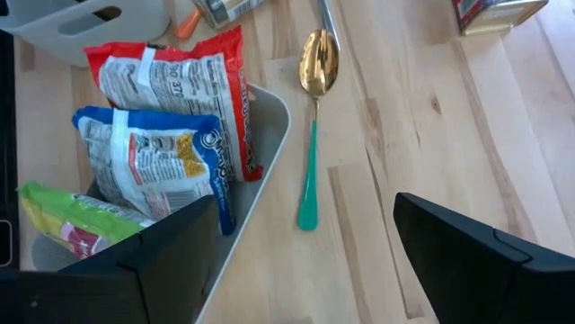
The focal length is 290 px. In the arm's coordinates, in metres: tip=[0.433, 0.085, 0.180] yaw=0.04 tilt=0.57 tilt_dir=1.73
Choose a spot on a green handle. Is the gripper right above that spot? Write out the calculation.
Green handle: at (308, 205)
Where the gripper would land: (311, 218)
Gap right in the picture ≈ -0.003 m
Gap up in the picture ≈ 0.012 m
Picture right, in the arm's axes = (cos(yaw), sin(yaw)) = (cos(0.04), sin(0.04)) = (0.999, 0.040)
Picture up, in the arm's axes = (-sin(yaw), cos(yaw)) = (-0.040, 0.999)
Move = gap right · picture right + gap up · picture up = -0.003 · (0.999, 0.040) + 0.012 · (-0.040, 0.999) = (-0.003, 0.012) m
New position = tip + move = (0.433, 0.085) + (-0.003, 0.012) = (0.430, 0.097) m
Distance to move = √((-0.003)² + 0.012²) = 0.012 m
Lined up (within 0.02 m)? 0.012 < 0.02, so yes
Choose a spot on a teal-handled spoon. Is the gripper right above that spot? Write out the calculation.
Teal-handled spoon: at (320, 53)
Where the gripper would land: (311, 218)
Gap right in the picture ≈ 0.011 m
Gap up in the picture ≈ 0.159 m
Picture right, in the arm's axes = (cos(yaw), sin(yaw)) = (cos(0.04), sin(0.04)) = (0.999, 0.040)
Picture up, in the arm's axes = (-sin(yaw), cos(yaw)) = (-0.040, 0.999)
Move = gap right · picture right + gap up · picture up = 0.011 · (0.999, 0.040) + 0.159 · (-0.040, 0.999) = (0.005, 0.159) m
New position = tip + move = (0.433, 0.085) + (0.005, 0.159) = (0.438, 0.244) m
Distance to move = √(0.005² + 0.159²) = 0.159 m
Lined up (within 0.02 m)? 0.159 ≥ 0.02, so no
